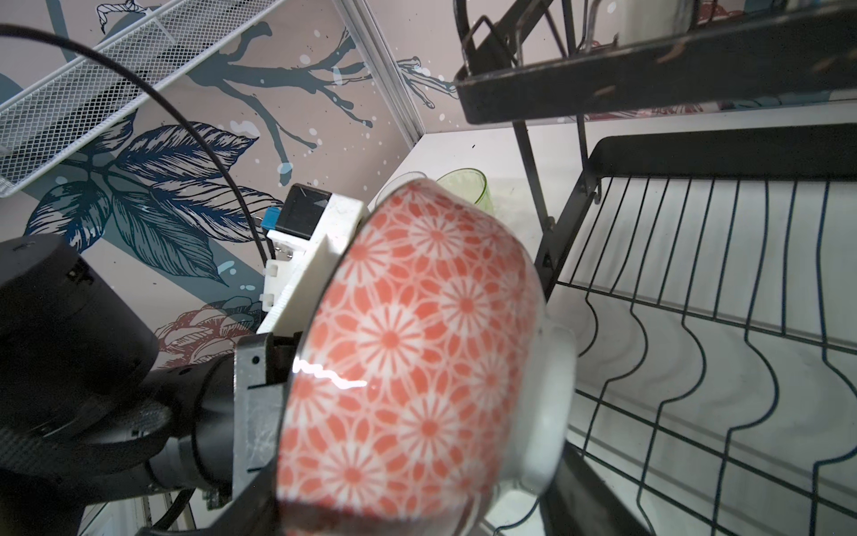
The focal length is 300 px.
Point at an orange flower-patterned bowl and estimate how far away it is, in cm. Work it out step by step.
Pixel: (421, 339)
Endpoints: (301, 346), (522, 387)
Span in pixels = sqrt((522 - 301)^2 + (387 - 346)^2) = 225 px
True span: about 5.0 cm
Depth = focal length * true span / span in pixels = 300 * 5.0 / 225 = 6.7 cm
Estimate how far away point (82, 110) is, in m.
0.339
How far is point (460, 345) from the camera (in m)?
0.064
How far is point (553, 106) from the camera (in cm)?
10.7
